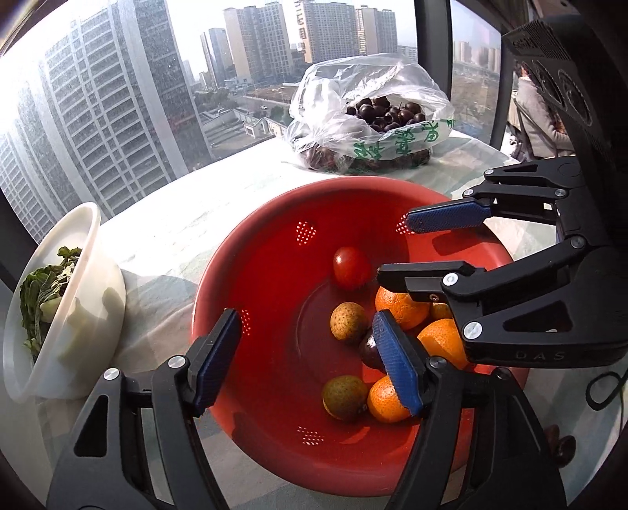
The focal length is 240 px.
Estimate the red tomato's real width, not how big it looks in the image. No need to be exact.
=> 3 cm
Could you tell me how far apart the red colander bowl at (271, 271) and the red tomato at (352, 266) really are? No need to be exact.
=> 6 cm
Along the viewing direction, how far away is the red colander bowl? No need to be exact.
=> 17 cm
